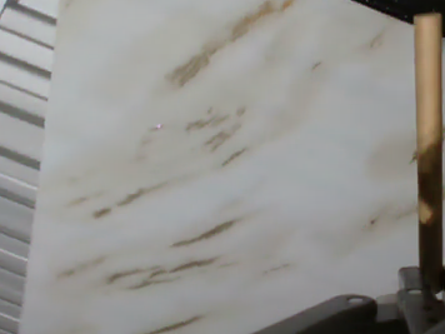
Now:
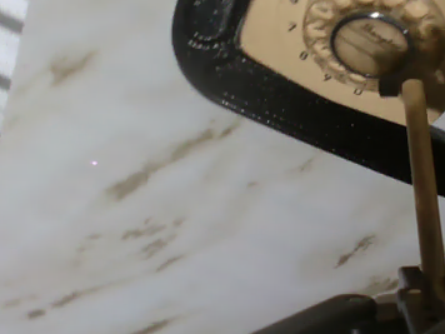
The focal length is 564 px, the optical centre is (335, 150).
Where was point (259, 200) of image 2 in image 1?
[324, 84]
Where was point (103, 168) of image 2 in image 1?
[160, 50]
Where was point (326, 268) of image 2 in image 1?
[399, 164]
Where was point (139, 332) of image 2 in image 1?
[206, 234]
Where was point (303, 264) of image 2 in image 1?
[373, 158]
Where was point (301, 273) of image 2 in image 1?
[372, 169]
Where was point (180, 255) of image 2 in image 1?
[244, 149]
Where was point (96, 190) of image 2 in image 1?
[156, 76]
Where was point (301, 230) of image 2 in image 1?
[371, 119]
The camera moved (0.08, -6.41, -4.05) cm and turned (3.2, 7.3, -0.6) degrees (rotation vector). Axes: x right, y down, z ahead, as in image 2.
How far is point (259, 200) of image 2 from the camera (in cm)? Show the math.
Match in image 1: (324, 84)
Lens distortion: small
Corrected for the turn = (324, 84) rotated by (-3.2, -7.3, 0.6) degrees = (252, 115)
Disparity in y = 115 - 200 = -85 px
Pixels from centre = 115 - 150 = -35 px
Depth = (focal length * move down - pixels from centre * move ahead) / disparity = (564 * (-6.41) - (-35) * (-4.05)) / (-85) = (-3615.24 - 141.75) / (-85) = -3756.99 / (-85) = 44.2 cm
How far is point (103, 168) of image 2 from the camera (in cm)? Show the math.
Match in image 1: (160, 50)
Lens distortion: small
Corrected for the turn = (160, 50) rotated by (-3.2, -7.3, 0.6) degrees = (80, 76)
Disparity in y = 76 - 168 = -92 px
Pixels from centre = 76 - 150 = -74 px
Depth = (focal length * move down - pixels from centre * move ahead) / disparity = (564 * (-6.41) - (-74) * (-4.05)) / (-92) = (-3615.24 - 299.7) / (-92) = -3914.94 / (-92) = 42.6 cm
